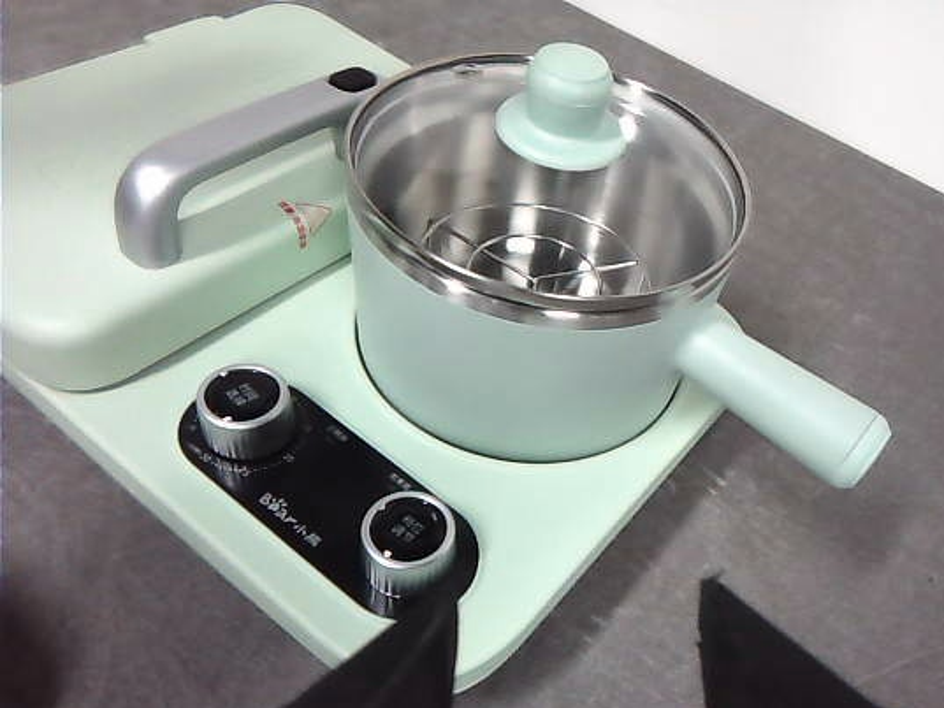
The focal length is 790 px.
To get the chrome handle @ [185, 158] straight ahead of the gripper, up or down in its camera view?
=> up
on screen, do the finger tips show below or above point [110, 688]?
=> Above.
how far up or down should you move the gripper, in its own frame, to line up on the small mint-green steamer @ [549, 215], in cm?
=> up: 2.8
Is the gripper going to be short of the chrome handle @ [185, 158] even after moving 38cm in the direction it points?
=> No.
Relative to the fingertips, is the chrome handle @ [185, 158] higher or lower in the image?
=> Higher.
